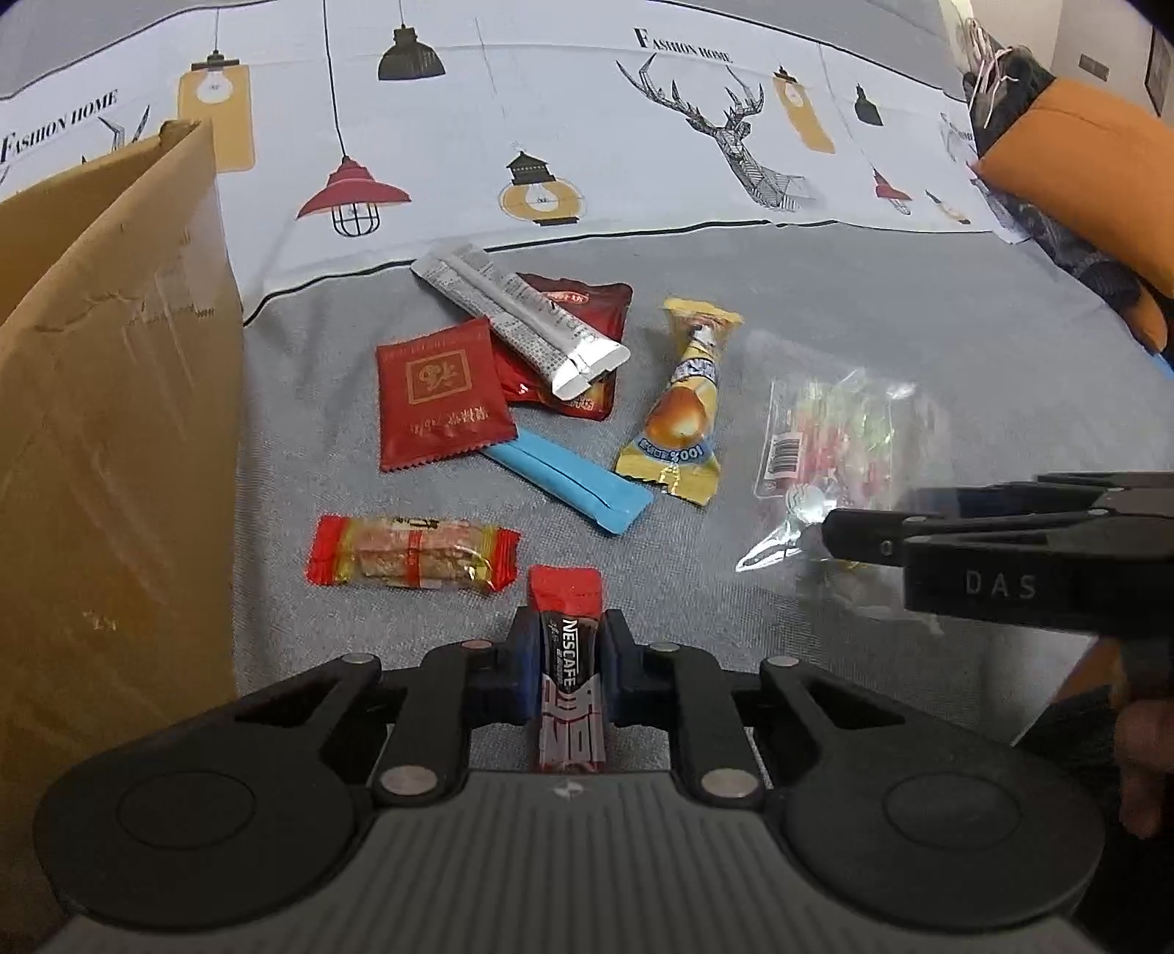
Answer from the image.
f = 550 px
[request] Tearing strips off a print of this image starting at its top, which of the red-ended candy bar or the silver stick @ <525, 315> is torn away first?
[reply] the silver stick
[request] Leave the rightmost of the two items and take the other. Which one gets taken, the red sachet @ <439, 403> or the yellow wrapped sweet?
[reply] the red sachet
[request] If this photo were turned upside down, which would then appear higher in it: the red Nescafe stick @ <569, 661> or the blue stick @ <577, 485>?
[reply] the red Nescafe stick
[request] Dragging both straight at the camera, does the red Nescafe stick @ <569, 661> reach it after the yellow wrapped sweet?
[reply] no
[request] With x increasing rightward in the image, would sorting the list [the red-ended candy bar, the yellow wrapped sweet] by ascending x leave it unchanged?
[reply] yes
